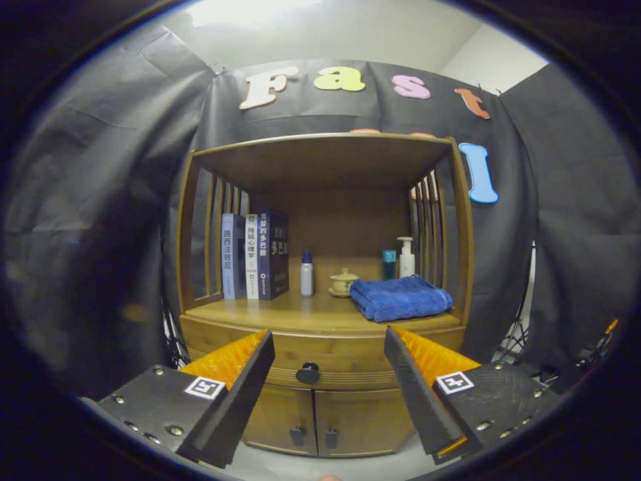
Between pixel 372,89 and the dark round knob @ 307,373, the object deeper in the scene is pixel 372,89.
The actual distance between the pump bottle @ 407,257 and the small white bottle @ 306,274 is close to 31 centimetres.
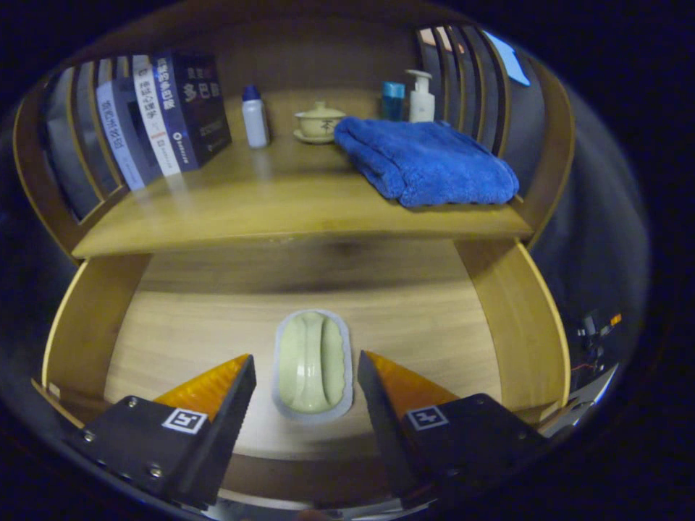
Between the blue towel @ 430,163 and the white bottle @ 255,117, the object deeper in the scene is the white bottle.
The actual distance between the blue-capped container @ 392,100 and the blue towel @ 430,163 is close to 25 centimetres.
